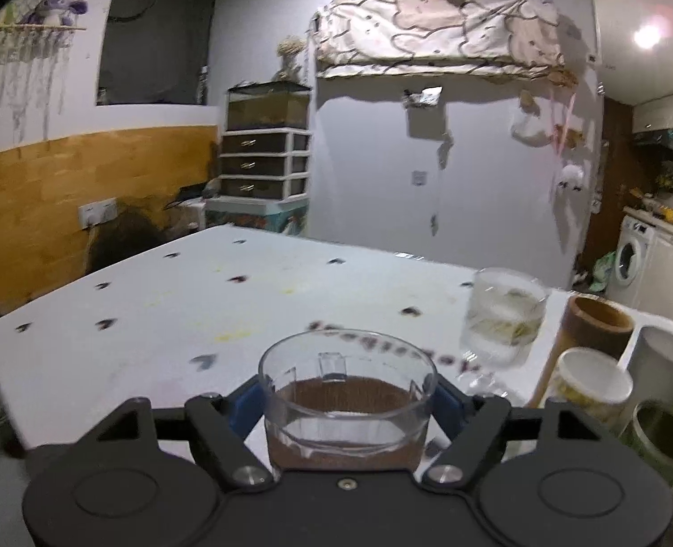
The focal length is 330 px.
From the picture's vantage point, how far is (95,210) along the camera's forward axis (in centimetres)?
100.0

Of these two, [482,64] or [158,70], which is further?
[158,70]

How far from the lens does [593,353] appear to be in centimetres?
19.1

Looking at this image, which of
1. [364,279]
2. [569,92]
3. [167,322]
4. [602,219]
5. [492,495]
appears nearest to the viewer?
[492,495]

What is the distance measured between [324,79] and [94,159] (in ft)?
3.179

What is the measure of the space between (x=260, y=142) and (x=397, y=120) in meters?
0.531

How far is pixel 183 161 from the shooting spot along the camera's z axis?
1368mm

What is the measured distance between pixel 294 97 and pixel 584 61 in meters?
1.130

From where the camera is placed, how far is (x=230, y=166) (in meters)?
1.282

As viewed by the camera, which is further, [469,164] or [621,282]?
[621,282]

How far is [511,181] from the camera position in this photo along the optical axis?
1061mm

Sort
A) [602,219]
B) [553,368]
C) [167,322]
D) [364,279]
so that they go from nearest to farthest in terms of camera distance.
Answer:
[553,368]
[167,322]
[364,279]
[602,219]

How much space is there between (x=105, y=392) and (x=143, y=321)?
0.151 m

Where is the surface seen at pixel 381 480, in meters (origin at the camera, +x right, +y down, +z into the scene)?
(0.008, 0.039, 0.053)

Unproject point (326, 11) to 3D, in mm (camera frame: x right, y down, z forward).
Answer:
(-54, -1113, 1085)

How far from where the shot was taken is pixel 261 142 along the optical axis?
1198 millimetres

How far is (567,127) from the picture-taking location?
0.884 meters

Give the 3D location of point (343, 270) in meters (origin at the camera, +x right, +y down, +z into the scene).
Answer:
(0.013, -0.006, 0.611)

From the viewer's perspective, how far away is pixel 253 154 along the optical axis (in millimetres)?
1221

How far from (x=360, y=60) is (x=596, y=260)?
9.505ft

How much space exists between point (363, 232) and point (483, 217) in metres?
0.494

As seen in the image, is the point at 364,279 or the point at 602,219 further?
the point at 602,219

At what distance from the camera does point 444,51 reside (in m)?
0.966
